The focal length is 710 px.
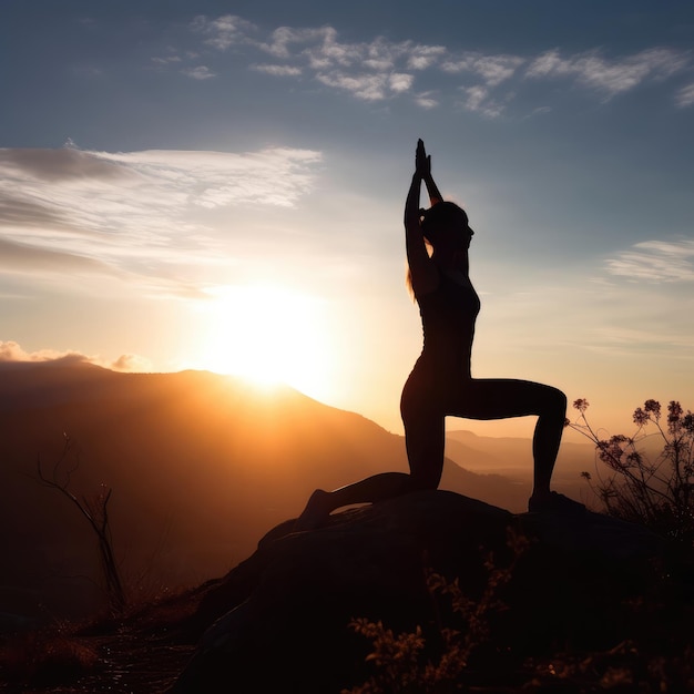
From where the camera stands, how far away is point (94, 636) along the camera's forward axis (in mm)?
8531

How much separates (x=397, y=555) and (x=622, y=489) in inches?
208

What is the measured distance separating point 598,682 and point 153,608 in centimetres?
821

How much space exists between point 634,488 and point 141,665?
5.50m

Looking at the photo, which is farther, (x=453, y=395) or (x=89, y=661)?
(x=89, y=661)

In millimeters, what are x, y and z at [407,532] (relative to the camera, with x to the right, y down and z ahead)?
(411, 1263, 4816)

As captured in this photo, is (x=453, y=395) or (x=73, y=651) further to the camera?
(x=73, y=651)

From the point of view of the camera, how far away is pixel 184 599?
31.3 ft

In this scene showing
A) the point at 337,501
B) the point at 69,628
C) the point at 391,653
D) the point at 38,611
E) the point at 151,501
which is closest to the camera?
the point at 391,653

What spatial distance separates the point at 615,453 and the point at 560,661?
5831 mm

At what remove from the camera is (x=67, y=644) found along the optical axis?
21.4 feet

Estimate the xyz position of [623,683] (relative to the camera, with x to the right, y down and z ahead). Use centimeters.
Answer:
(95, 116, 244)

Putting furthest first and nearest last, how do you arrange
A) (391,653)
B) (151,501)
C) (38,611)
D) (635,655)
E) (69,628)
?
1. (151,501)
2. (38,611)
3. (69,628)
4. (391,653)
5. (635,655)

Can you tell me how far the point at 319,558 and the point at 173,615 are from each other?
4620 mm

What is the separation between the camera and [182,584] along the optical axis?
11.0 meters

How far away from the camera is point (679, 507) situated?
7539 mm

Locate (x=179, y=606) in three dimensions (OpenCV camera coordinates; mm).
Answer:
(-2114, 3273, 8914)

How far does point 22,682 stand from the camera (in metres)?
6.27

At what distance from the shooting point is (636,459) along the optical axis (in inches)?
311

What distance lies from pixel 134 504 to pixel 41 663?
235ft

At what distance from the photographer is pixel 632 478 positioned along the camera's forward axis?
25.5 feet

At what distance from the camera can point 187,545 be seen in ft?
218

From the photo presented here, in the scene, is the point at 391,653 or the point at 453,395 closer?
the point at 391,653
